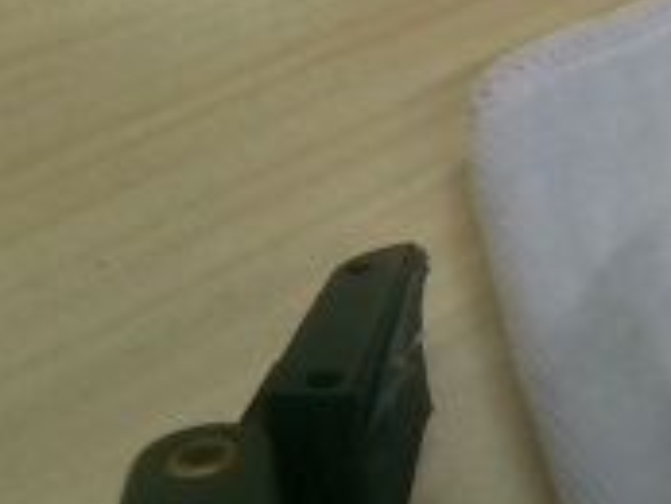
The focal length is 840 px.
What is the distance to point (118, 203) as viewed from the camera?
5.32 inches

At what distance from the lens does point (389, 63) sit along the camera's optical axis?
5.77 inches

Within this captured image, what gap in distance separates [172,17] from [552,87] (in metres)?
0.07

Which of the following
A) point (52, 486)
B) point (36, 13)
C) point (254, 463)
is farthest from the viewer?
point (36, 13)

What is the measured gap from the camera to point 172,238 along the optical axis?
0.434ft

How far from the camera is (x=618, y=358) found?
0.347 ft

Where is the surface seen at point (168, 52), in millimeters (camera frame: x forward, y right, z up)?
(147, -26, 33)

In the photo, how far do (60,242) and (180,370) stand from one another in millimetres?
27

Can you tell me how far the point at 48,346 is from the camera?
4.94 inches

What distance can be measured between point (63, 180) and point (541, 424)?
8.0 cm

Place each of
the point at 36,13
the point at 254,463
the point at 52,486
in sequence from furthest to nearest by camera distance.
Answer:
the point at 36,13, the point at 52,486, the point at 254,463

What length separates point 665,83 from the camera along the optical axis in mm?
142

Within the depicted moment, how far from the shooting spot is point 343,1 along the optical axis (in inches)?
6.00

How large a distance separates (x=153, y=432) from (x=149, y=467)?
0.165 ft

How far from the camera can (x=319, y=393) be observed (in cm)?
7.2

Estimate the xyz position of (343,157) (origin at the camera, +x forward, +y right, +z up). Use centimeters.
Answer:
(13.8, 0.2, 1.5)

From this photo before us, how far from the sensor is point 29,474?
11.8cm

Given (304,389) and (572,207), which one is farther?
(572,207)

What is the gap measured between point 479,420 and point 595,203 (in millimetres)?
38

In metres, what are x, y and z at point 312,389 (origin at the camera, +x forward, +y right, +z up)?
(0.073, -0.002, -0.012)

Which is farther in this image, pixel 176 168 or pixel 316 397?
pixel 176 168

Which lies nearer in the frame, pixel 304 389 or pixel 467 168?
pixel 304 389
